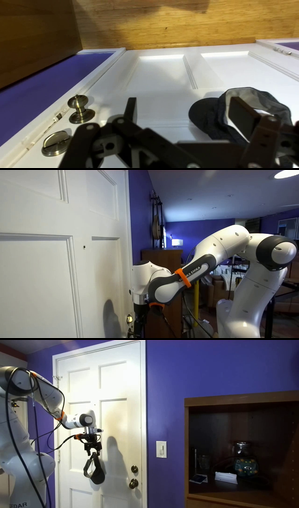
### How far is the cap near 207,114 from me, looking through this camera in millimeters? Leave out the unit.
383

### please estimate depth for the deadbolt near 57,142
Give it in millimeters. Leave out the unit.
375

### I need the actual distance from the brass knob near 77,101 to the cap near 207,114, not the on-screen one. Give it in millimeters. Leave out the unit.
329

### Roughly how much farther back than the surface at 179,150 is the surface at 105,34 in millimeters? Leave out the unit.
1257

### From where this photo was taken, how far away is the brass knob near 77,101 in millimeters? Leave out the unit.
458

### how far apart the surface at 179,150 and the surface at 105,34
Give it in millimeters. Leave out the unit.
1373

